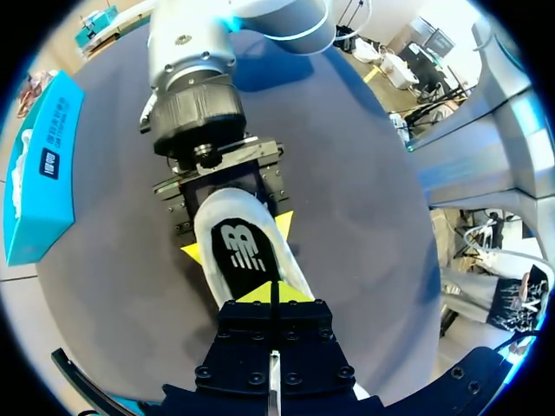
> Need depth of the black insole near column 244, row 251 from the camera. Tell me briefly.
Somewhere near 18.2 cm.
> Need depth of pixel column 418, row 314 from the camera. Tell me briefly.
Somewhere near 25.7 cm.
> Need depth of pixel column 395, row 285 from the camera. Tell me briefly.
Somewhere near 25.2 cm.
